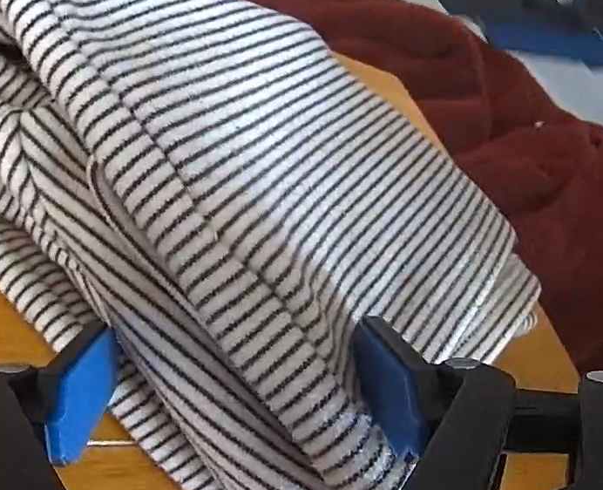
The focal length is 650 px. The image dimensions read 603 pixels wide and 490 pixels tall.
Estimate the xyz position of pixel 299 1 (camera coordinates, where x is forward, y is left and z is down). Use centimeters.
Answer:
(65.1, -0.1, -25.5)

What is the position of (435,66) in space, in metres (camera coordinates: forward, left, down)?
(0.606, -0.132, -0.170)

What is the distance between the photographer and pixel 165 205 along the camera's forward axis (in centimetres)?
13.2

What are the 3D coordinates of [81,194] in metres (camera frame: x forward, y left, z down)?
(0.140, 0.049, -0.011)

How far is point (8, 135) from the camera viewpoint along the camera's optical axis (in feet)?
0.462

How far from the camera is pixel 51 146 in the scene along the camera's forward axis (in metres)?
0.139

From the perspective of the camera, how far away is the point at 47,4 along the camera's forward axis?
129 mm

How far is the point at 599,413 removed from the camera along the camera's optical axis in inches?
3.39

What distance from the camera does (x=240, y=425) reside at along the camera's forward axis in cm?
14.0

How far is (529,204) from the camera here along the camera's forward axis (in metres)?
0.453

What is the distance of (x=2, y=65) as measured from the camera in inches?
5.56

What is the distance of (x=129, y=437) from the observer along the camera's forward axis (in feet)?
0.559
